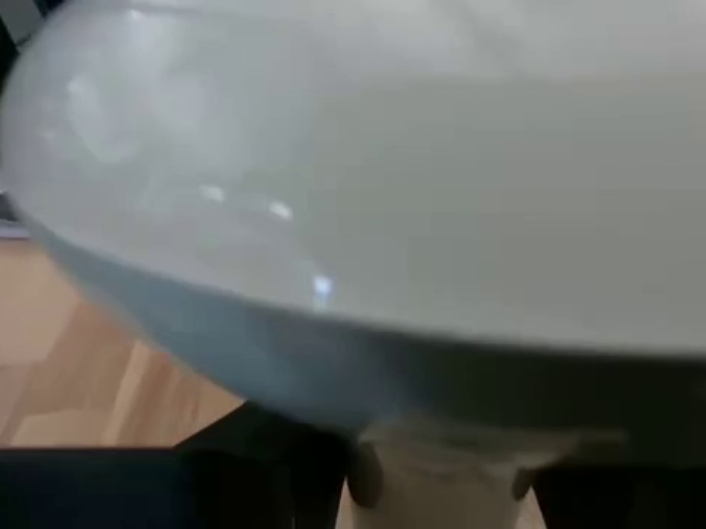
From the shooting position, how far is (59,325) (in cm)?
29.2

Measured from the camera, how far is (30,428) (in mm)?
240

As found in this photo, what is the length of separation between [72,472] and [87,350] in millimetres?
274

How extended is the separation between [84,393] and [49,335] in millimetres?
56

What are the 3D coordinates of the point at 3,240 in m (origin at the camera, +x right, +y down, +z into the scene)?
(-0.255, -0.018, 0.364)

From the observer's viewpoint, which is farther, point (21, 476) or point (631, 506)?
point (631, 506)

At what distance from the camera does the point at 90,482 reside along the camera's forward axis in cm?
3.5

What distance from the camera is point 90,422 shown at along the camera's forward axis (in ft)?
0.79

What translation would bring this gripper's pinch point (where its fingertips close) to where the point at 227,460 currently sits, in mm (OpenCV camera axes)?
(-28, -3, -69)

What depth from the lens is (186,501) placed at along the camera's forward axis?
36 millimetres

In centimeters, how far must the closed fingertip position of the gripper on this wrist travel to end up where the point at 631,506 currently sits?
5.5

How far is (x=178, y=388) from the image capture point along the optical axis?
25.0 centimetres

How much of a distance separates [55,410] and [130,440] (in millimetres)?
48

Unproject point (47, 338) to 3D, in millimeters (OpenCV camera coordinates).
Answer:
(-175, 43, 285)

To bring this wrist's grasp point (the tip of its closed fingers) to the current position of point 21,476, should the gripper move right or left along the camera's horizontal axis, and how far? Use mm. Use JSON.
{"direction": "left", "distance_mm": 42}

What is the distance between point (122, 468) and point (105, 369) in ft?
0.85

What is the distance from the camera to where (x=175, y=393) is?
247 mm

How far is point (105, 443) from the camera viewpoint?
0.23 metres

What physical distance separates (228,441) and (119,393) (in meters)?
0.22

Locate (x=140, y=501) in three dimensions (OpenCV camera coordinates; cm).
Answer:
(-1.6, 1.8, 3.6)

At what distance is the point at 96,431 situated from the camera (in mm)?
235
